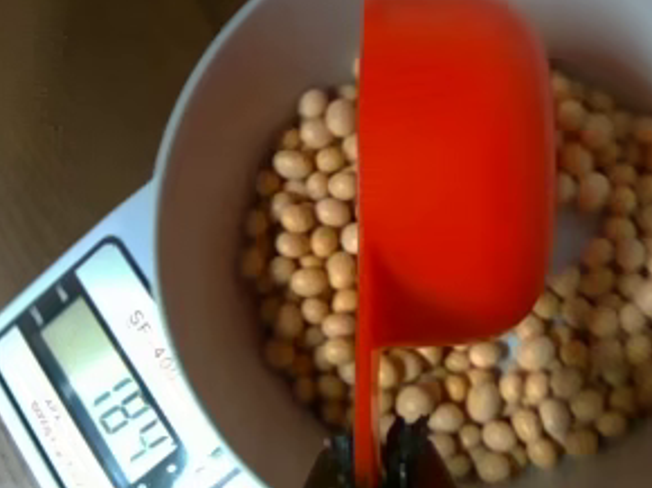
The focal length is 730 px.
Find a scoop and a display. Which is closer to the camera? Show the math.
Scoop: pixel (457, 102), depth ≈ 10.5 cm
Display: pixel (127, 419), depth ≈ 20.0 cm
Comparison: 10.5 < 20.0
Closer to the camera: scoop
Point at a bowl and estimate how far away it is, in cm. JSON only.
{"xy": [646, 21], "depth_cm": 14.4}
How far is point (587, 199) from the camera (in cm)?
16.1
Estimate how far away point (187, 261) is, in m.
0.14
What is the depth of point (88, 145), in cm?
23.9
